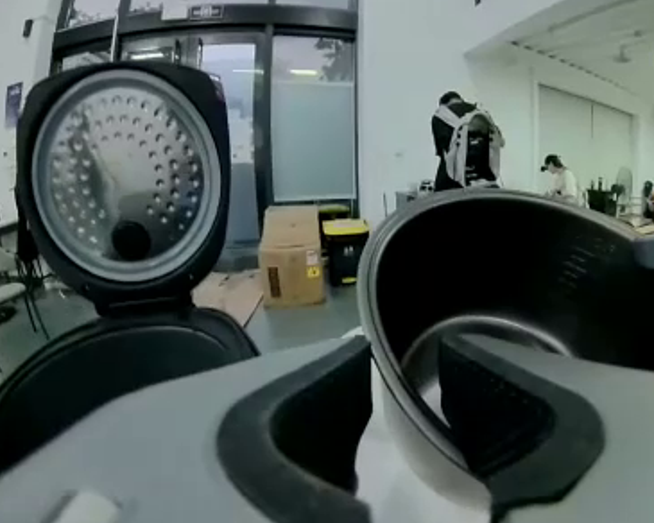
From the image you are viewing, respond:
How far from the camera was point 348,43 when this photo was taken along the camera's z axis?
227.3cm

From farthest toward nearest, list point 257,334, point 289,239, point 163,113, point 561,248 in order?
point 289,239
point 257,334
point 163,113
point 561,248

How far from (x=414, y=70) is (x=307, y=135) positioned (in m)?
1.291

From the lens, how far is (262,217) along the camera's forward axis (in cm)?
282.6

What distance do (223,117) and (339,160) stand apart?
2.618 meters

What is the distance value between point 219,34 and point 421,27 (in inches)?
81.59

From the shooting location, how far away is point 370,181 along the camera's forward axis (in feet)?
8.395

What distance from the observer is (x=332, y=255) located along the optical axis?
2.389 m

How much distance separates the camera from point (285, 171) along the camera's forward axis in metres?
2.708

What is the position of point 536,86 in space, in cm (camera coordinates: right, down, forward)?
(253.2, -214.4, 222.1)

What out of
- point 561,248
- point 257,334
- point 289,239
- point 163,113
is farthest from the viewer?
point 289,239

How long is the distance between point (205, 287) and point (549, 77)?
4.753 metres

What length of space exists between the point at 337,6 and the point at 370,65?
33.59 inches

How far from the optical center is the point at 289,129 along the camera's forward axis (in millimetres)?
2564

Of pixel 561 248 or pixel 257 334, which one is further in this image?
pixel 257 334

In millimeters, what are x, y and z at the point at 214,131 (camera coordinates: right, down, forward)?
(-130, -135, 277)

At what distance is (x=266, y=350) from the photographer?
1761mm

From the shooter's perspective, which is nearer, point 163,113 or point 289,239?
point 163,113

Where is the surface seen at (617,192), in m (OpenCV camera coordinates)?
(4.204, -0.832, 2.426)

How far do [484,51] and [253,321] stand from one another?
11.014 ft

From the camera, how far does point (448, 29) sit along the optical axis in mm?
1983

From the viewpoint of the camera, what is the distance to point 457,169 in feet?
4.572
